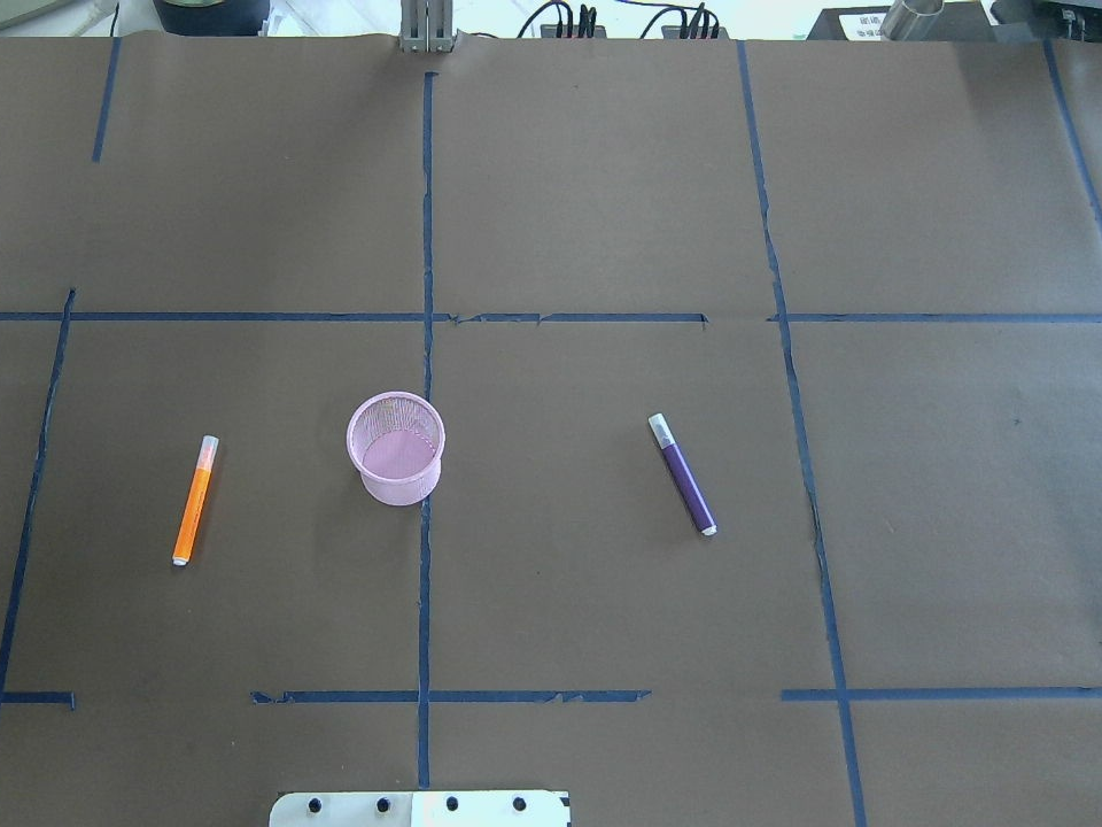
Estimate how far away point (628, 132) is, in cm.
98.8
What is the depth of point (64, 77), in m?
1.017
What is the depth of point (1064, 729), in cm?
75.8
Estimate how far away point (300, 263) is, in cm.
92.6
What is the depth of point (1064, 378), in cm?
88.0
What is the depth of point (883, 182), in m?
0.973
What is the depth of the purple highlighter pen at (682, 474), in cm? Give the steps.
Edge pixels: (653, 414), (710, 534)
Real size ≈ 13.7 cm
Apparent size = √((710 − 653)² + (534 − 414)²) = 133 px
Focal length ≈ 800 px
Depth = focal length × real size ÷ apparent size = 800 × 13.7 ÷ 133 = 82.4 cm
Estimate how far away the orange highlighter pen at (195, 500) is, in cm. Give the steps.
Edge pixels: (178, 565), (212, 435)
Real size ≈ 13.6 cm
Apparent size = √((212 − 178)² + (565 − 435)²) = 134 px
Depth = focal length × real size ÷ apparent size = 800 × 13.6 ÷ 134 = 81.2 cm
